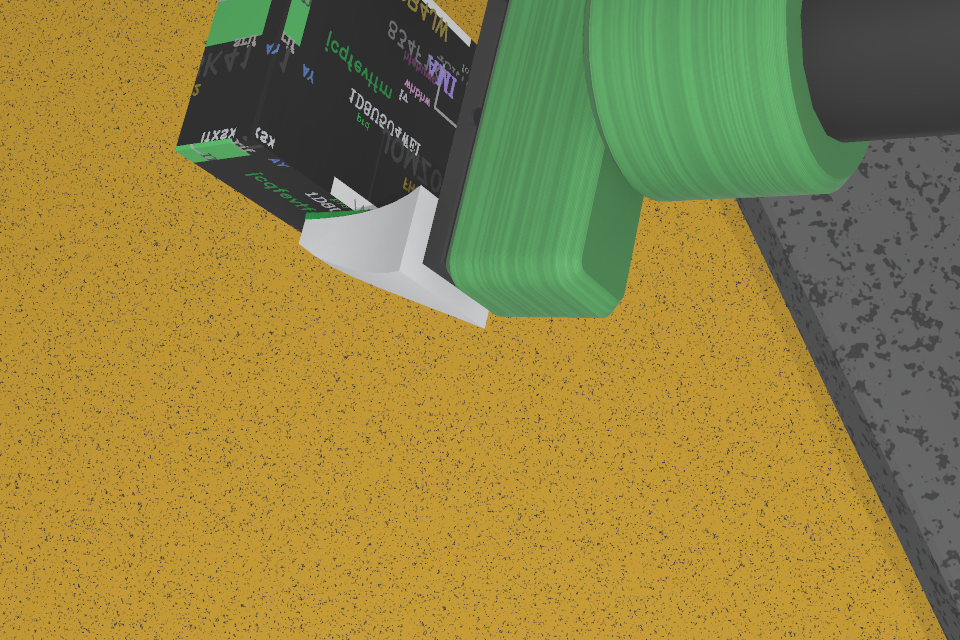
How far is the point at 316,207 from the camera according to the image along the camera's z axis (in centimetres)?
32.4

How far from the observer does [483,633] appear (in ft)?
3.440

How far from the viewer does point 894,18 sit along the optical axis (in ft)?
0.773

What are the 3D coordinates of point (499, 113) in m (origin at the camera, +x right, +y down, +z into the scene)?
(0.004, -0.048, 0.288)

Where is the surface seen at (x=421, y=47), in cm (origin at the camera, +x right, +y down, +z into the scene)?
(-1.6, -7.6, 34.7)

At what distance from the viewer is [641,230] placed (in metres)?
1.131

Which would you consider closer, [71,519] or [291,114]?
[291,114]

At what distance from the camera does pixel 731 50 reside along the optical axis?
0.798ft

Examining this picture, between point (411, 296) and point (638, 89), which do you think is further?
point (411, 296)

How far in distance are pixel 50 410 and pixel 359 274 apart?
2.849 feet

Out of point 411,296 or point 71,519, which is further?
point 71,519

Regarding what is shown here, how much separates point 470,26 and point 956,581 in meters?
0.882

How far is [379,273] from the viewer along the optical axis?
0.294 m

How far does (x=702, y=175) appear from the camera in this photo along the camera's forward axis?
265 mm

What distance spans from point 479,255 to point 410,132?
7.8 cm

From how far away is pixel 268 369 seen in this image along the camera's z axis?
1106 mm

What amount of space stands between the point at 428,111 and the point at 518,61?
0.206ft
